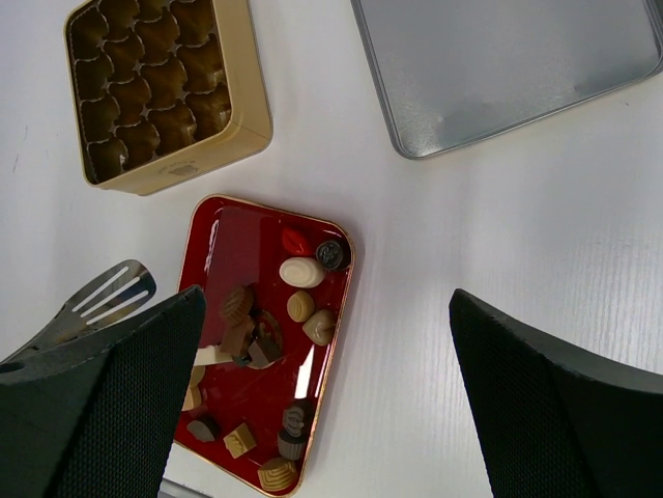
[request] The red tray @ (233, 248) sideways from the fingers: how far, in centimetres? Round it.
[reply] Left: 9 centimetres.
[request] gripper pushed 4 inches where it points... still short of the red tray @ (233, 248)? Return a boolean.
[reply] True
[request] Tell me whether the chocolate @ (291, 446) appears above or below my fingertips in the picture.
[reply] Below.
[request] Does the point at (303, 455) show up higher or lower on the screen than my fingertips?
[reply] Lower.
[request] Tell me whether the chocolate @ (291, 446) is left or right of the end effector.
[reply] Left.
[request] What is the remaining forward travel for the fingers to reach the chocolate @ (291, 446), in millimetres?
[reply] 6 millimetres.
